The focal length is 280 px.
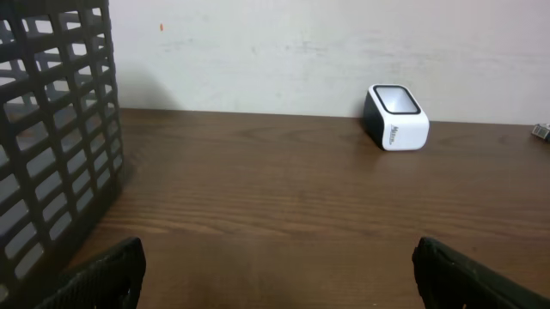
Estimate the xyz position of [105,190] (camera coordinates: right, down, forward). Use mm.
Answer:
(-201, 42, 324)

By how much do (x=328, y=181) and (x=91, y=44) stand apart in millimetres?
329

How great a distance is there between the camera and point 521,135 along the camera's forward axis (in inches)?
23.74

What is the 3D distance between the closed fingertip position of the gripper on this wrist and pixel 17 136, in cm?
21.5

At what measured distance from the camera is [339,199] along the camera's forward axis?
0.382m

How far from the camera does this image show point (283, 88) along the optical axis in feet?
1.932

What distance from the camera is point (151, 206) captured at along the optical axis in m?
0.349

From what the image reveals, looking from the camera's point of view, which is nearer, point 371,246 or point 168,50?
point 371,246

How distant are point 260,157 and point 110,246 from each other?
9.60 inches

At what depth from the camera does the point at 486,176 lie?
45.3cm

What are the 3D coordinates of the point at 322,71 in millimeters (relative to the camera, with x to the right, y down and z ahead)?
(94, -172, 573)

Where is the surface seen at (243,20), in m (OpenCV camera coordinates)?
(-0.062, -0.252, 0.518)

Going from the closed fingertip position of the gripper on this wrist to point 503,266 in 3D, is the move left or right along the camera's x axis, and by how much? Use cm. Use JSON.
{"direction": "right", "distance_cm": 24.8}

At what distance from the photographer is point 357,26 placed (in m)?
0.531

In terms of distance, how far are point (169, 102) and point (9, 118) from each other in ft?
1.377

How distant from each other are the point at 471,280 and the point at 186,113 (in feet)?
1.930

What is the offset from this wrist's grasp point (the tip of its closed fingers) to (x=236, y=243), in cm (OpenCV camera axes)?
(-4.4, 6.4, 21.3)

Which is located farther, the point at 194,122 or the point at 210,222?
the point at 194,122

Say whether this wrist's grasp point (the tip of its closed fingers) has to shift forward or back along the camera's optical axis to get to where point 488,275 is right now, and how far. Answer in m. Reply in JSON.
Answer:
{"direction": "back", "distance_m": 0.029}

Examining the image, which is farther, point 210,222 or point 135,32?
point 135,32

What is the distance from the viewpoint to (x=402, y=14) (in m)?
0.523

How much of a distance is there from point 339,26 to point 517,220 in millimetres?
421

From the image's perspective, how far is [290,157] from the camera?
46.7cm

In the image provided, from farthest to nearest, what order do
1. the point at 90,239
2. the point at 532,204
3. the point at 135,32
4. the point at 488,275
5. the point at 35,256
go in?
the point at 135,32
the point at 532,204
the point at 90,239
the point at 35,256
the point at 488,275

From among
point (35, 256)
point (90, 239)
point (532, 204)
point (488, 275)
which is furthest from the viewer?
point (532, 204)

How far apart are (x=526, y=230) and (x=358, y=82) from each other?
37.3 cm

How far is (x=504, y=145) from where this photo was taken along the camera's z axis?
557 mm
